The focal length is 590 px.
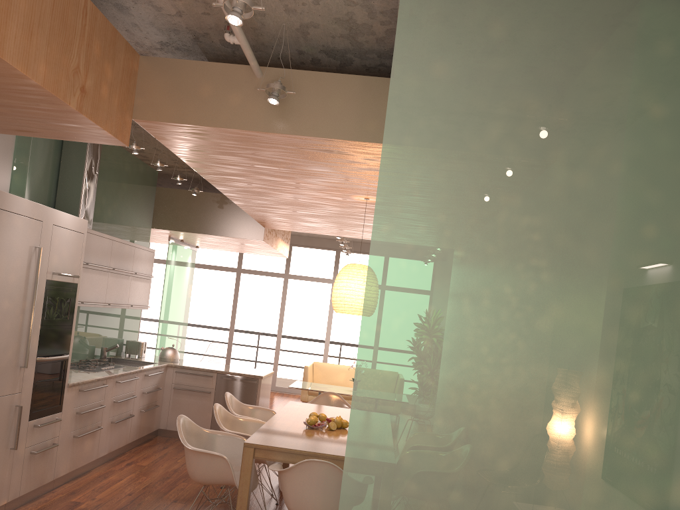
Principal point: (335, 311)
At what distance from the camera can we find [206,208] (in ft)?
26.1

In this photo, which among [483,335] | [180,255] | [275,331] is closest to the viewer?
[483,335]

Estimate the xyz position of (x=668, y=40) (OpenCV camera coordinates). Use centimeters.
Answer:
(136, -111, 239)

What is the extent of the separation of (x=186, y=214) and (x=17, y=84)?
5.29m

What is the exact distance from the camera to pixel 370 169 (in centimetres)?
414

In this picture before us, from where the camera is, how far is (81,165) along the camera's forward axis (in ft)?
18.3

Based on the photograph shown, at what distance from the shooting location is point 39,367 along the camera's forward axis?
14.7 ft

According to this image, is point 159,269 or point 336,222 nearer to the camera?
point 336,222

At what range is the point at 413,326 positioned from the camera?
8.03 feet

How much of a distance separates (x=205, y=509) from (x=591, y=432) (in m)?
3.10

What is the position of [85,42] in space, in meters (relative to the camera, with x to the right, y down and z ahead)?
(-1.29, -1.39, 3.02)

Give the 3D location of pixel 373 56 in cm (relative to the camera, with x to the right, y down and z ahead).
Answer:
(24, -162, 372)

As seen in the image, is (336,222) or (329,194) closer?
(329,194)

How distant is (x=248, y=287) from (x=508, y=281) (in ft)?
33.7

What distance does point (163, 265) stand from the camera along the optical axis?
493 inches

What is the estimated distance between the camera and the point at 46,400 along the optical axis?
463 centimetres

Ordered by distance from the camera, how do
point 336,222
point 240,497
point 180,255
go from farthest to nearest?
point 180,255 > point 336,222 > point 240,497

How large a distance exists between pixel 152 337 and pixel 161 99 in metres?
9.49

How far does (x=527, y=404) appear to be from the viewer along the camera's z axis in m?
2.41

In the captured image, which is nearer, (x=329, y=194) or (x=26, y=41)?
(x=26, y=41)

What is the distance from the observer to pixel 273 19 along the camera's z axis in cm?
340

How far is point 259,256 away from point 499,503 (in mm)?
10389

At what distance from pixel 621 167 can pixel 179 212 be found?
21.4 feet
